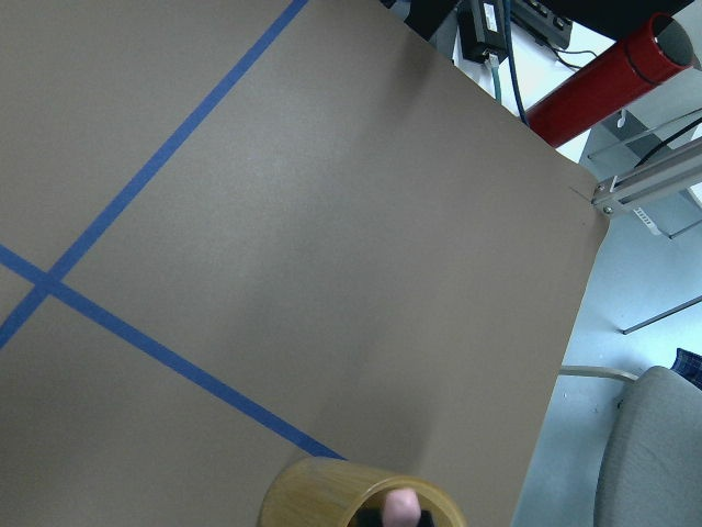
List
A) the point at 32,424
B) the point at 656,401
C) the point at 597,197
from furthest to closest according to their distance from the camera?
the point at 656,401 > the point at 597,197 > the point at 32,424

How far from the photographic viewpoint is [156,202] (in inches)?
14.88

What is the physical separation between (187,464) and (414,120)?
1.175 feet

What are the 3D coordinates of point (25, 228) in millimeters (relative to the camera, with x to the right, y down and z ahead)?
(-219, -22, 340)

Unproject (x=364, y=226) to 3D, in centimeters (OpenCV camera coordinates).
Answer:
(1.1, -3.1, 44.2)

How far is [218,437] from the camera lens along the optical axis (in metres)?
0.353

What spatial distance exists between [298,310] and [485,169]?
0.817 feet

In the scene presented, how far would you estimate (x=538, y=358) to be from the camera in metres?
0.478

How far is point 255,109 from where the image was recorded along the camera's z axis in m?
0.429

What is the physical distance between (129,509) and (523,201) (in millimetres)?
436

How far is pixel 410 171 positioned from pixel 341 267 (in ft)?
0.401

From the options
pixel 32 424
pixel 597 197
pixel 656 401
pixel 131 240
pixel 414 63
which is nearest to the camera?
pixel 32 424

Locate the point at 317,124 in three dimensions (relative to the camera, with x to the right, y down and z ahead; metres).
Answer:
(-0.031, -0.122, 0.450)

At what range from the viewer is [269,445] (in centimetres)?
36.5

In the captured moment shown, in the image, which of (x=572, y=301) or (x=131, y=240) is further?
(x=572, y=301)

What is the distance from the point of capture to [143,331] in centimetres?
35.2

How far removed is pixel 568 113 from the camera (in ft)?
1.931

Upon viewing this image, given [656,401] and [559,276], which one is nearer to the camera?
[559,276]

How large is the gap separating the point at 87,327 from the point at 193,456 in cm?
11.2

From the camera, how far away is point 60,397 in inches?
12.72

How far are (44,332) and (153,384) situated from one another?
77 millimetres

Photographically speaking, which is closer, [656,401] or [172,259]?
[172,259]

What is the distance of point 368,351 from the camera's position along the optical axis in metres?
0.414
